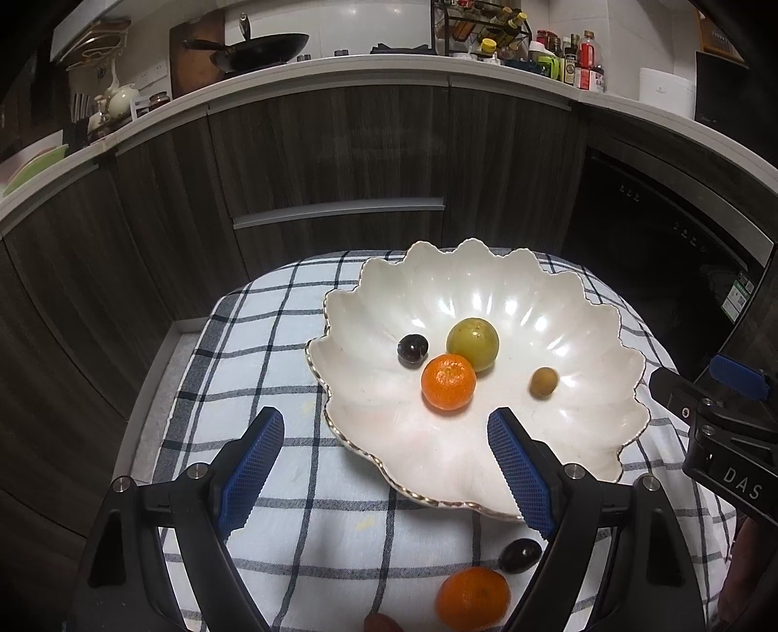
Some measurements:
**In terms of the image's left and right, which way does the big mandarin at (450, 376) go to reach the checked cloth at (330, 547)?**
left

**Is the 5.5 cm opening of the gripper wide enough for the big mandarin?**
Yes

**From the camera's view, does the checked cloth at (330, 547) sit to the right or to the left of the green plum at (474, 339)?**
left

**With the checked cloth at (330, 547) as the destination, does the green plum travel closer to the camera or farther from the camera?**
closer

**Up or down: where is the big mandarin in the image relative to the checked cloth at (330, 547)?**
up

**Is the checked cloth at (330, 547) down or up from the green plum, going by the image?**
down

